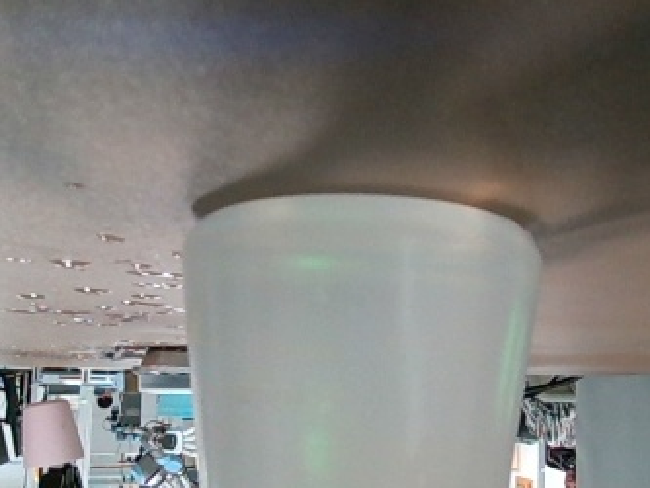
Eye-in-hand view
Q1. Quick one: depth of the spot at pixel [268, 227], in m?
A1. Approximately 0.122 m.

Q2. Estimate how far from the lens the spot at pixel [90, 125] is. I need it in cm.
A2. Approximately 9.9 cm.

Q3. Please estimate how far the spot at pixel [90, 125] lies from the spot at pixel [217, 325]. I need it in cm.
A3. Approximately 4.2 cm.

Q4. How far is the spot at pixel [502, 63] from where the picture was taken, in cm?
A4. Approximately 7.5 cm.

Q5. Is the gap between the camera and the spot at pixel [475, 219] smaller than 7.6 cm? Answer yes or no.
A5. No.

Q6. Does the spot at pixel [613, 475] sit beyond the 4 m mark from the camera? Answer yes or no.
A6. No.

